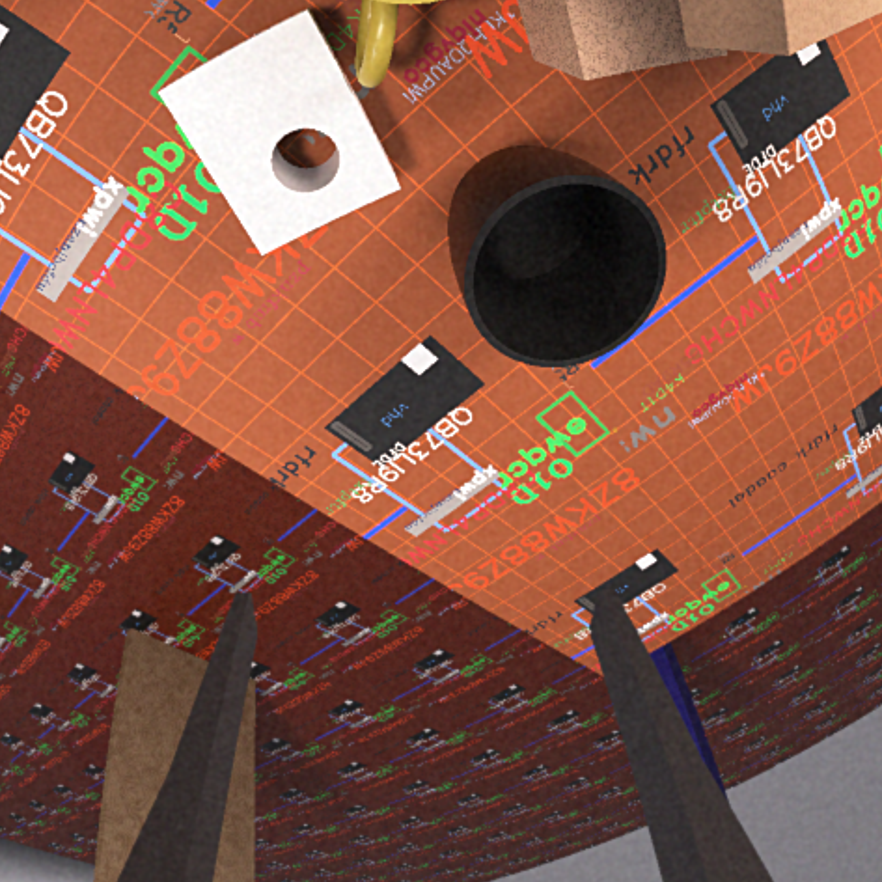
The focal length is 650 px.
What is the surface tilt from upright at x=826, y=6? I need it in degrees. 58 degrees
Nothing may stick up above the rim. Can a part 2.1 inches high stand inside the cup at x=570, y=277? yes
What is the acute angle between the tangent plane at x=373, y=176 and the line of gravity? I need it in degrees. 90 degrees
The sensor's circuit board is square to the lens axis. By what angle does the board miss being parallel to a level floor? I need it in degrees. 41 degrees
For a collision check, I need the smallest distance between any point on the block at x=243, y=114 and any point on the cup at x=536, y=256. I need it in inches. 1.2 inches
